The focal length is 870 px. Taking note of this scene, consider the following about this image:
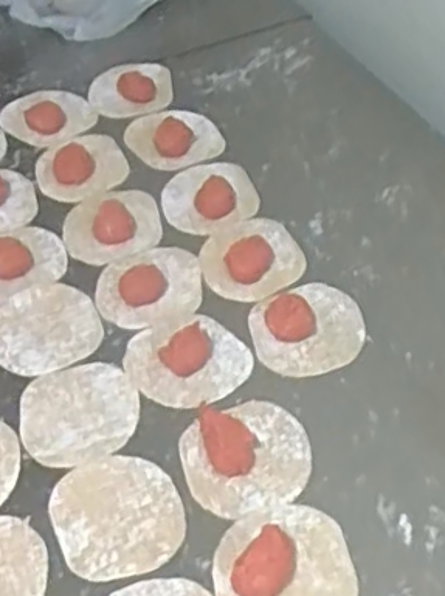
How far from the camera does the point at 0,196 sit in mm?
769

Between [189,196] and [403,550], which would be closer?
[403,550]

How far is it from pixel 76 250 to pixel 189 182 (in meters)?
0.126

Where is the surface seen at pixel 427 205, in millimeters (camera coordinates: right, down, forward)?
(174, -79, 759)

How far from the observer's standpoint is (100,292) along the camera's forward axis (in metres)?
0.700

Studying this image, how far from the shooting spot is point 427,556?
554 millimetres

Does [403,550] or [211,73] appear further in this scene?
[211,73]

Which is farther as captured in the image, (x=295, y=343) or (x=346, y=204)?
(x=346, y=204)

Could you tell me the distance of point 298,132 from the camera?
0.821 meters

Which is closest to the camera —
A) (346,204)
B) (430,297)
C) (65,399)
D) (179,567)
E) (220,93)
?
(179,567)

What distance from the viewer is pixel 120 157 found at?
2.657 ft

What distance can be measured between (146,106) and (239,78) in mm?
100

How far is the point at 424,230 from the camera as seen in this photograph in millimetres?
739

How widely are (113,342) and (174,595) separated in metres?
0.202

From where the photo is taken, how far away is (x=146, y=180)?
2.584ft

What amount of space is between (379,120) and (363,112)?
0.66 inches

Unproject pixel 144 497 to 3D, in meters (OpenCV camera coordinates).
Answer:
(-0.051, 0.130, 0.579)

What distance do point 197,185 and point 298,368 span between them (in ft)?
0.695

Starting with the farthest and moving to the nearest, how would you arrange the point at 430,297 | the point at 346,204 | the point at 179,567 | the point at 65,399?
the point at 346,204 → the point at 430,297 → the point at 65,399 → the point at 179,567

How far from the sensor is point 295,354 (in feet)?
2.149

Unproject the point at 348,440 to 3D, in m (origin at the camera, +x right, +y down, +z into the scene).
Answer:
(0.085, 0.096, 0.612)

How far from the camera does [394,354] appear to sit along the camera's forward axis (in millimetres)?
658

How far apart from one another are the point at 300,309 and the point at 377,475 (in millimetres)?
139
